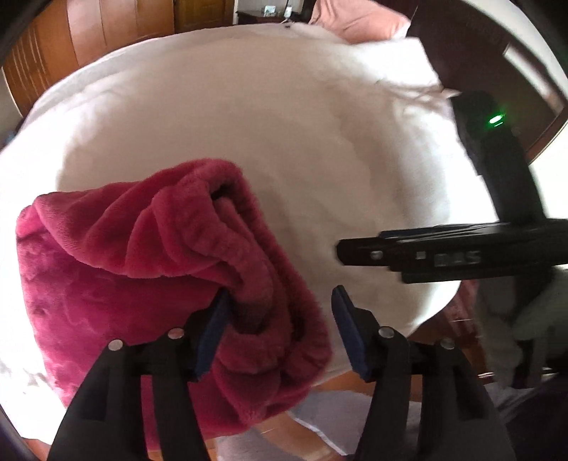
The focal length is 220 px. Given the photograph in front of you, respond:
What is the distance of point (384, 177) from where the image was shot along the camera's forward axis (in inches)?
12.54

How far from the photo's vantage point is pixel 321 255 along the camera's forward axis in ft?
0.874

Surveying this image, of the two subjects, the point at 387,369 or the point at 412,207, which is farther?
the point at 412,207

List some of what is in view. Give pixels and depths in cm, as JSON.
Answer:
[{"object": "white bed", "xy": [249, 123], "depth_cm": 32.1}]

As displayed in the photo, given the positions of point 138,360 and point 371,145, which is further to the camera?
point 371,145

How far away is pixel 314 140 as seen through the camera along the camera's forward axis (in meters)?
0.325

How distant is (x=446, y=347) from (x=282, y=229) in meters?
0.224

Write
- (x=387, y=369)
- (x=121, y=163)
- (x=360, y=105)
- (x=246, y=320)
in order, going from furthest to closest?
(x=360, y=105), (x=121, y=163), (x=246, y=320), (x=387, y=369)

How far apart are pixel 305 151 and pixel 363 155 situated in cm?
9.7

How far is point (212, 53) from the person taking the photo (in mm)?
374

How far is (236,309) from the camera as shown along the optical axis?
118 mm

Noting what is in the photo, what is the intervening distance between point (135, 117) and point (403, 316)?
1.803ft

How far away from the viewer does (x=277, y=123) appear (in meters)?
0.329

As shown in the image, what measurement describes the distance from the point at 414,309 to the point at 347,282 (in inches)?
5.61

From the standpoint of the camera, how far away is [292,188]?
292 mm

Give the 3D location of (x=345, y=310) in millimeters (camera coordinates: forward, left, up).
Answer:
(103, -32, -37)

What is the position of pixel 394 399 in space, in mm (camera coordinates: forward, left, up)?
(45, -33, -48)

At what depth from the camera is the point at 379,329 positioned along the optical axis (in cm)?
8.0
